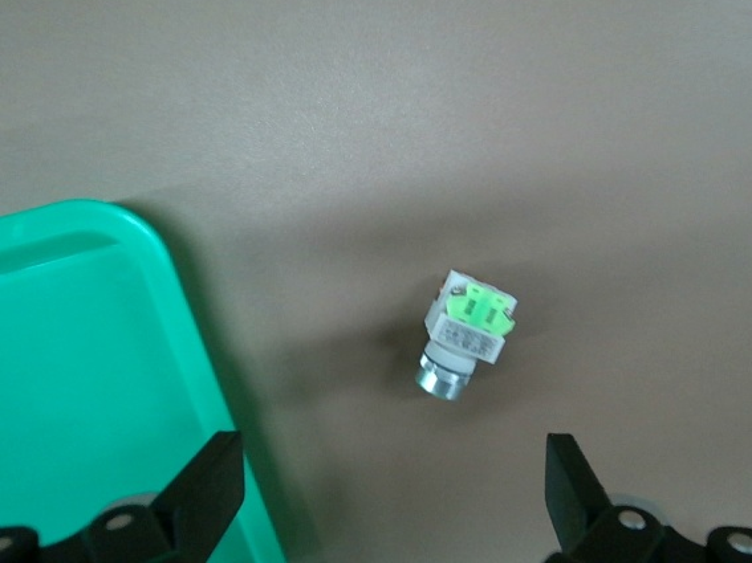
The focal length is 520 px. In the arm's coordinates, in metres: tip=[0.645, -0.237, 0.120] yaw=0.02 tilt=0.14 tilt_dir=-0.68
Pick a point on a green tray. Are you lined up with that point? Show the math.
Green tray: at (94, 379)
Where the gripper would land: (385, 323)
Offset right in the picture ≈ -0.155 m
Offset up in the picture ≈ -0.022 m
Picture right, in the arm's axes = (cos(yaw), sin(yaw)) = (cos(0.02), sin(0.02)) = (1.000, 0.020)
Picture up, in the arm's axes = (-sin(yaw), cos(yaw)) = (-0.020, 1.000)
Move = offset right · picture right + offset up · picture up = -0.155 · (1.000, 0.020) + (-0.022) · (-0.020, 1.000) = (-0.155, -0.025) m
New position = tip + move = (0.645, -0.237) + (-0.155, -0.025) = (0.490, -0.262) m
Distance to move = √((-0.155)² + (-0.025)²) = 0.157 m
Lined up (within 0.02 m)? 0.157 ≥ 0.02, so no
